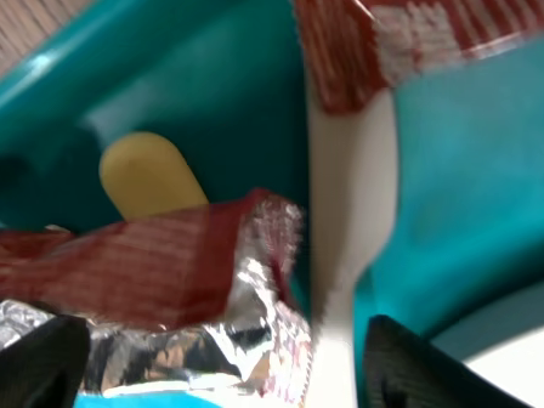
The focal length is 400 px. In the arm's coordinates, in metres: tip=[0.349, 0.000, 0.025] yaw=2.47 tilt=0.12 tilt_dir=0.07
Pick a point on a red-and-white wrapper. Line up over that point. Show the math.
Red-and-white wrapper: pixel (111, 276)
Where the gripper would land: (223, 330)
Error right in the picture ~ -0.028 m
Error up in the picture ~ 0.011 m
Picture right, in the arm's axes = (cos(yaw), sin(yaw)) = (cos(2.47), sin(2.47)) = (-0.783, 0.622)
Picture up, in the arm's axes = (-sin(yaw), cos(yaw)) = (-0.622, -0.783)
Move = error right * picture right + error up * picture up = -0.028 * (-0.783, 0.622) + 0.011 * (-0.622, -0.783) = (0.015, -0.026) m
Target = tip + move = (0.349, 0.000) + (0.015, -0.026) = (0.364, -0.026) m
Length of the move = sqrt(0.015**2 + (-0.026)**2) = 0.030 m
Lined up already (within 0.02 m)? 0.030 >= 0.02, so no
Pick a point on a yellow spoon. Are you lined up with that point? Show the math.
Yellow spoon: pixel (151, 177)
Where the gripper would land: (223, 330)
Error right in the picture ~ -0.022 m
Error up in the picture ~ 0.027 m
Picture right, in the arm's axes = (cos(yaw), sin(yaw)) = (cos(2.47), sin(2.47)) = (-0.783, 0.622)
Picture up, in the arm's axes = (-sin(yaw), cos(yaw)) = (-0.622, -0.783)
Move = error right * picture right + error up * picture up = -0.022 * (-0.783, 0.622) + 0.027 * (-0.622, -0.783) = (0.000, -0.035) m
Target = tip + move = (0.349, 0.000) + (0.000, -0.035) = (0.349, -0.035) m
Length of the move = sqrt(0.000**2 + (-0.035)**2) = 0.035 m
Lined up (within 0.02 m)? 0.035 >= 0.02, so no
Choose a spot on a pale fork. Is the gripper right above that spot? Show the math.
Pale fork: pixel (353, 190)
Where the gripper would land: (223, 330)
Error right in the picture ~ 0.029 m
Error up in the picture ~ 0.027 m
Picture right, in the arm's axes = (cos(yaw), sin(yaw)) = (cos(2.47), sin(2.47)) = (-0.783, 0.622)
Picture up, in the arm's axes = (-sin(yaw), cos(yaw)) = (-0.622, -0.783)
Move = error right * picture right + error up * picture up = 0.029 * (-0.783, 0.622) + 0.027 * (-0.622, -0.783) = (-0.040, -0.003) m
Target = tip + move = (0.349, 0.000) + (-0.040, -0.003) = (0.309, -0.003) m
Length of the move = sqrt((-0.040)**2 + (-0.003)**2) = 0.040 m
Lined up (within 0.02 m)? 0.040 >= 0.02, so no
